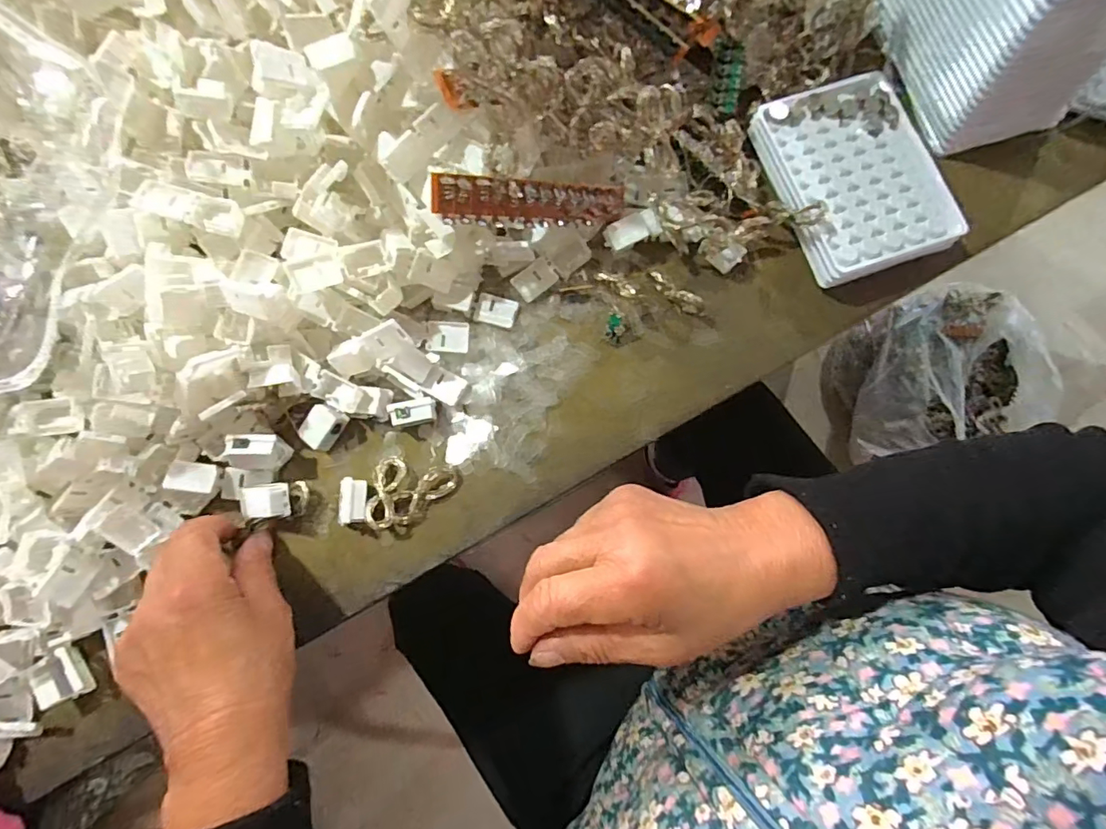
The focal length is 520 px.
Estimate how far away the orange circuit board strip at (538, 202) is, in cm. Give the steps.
Endpoints: (429, 195), (624, 211)
Physical span: about 11.9 cm
Apparent span = sqrt((624 - 429)^2 + (211 - 195)^2) = 196 px
Depth = focal length * physical span / apparent span = 520 * 11.9 / 196 = 31.6 cm
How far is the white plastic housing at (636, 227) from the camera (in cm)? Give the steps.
Endpoints: (604, 242), (659, 218)
Physical span: about 3.9 cm
Apparent span = sqrt((659 - 604)^2 + (242 - 218)^2) = 60 px
Depth = focal length * physical span / apparent span = 520 * 3.9 / 60 = 33.8 cm
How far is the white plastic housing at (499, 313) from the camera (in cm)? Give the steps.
Endpoints: (477, 306), (516, 316)
Physical span: about 2.7 cm
Apparent span = sqrt((516 - 477)^2 + (316 - 306)^2) = 40 px
Depth = focal length * physical span / apparent span = 520 * 2.7 / 40 = 35.1 cm
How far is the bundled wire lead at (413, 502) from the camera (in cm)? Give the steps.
Endpoints: (369, 487), (459, 487)
Physical span: about 5.5 cm
Apparent span = 459 - 369 = 90 px
Depth = focal length * physical span / apparent span = 520 * 5.5 / 90 = 31.8 cm
